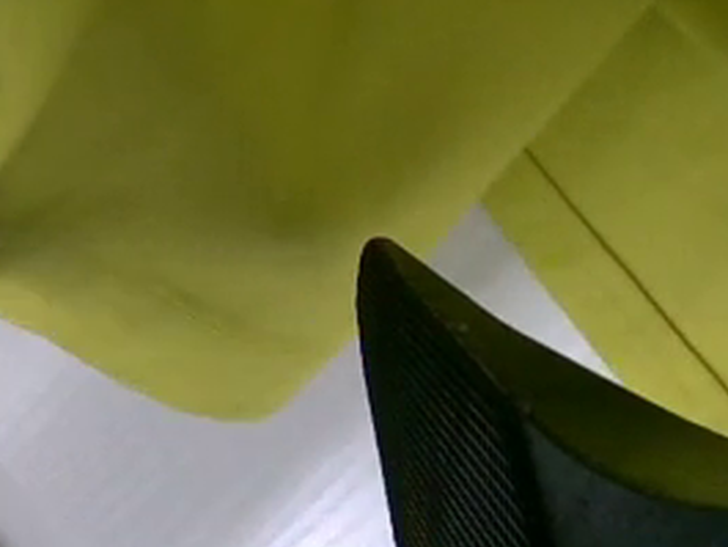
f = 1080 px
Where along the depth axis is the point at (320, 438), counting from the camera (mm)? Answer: About 256 mm
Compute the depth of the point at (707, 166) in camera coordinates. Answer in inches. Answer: About 7.8 in
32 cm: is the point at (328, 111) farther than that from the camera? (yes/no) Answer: No
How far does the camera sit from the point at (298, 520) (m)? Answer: About 0.268 m
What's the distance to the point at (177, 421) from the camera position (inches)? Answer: About 10.7 in
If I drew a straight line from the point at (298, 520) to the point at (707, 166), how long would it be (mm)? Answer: About 129 mm
